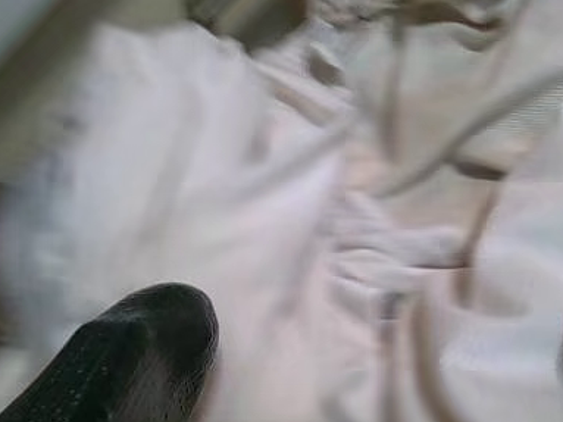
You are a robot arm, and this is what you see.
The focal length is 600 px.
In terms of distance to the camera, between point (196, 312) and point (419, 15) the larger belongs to point (419, 15).
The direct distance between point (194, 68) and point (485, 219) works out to 102 millimeters.
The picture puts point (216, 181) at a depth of 150 millimeters.
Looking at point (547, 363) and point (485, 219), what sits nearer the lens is point (547, 363).
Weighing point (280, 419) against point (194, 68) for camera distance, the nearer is point (280, 419).
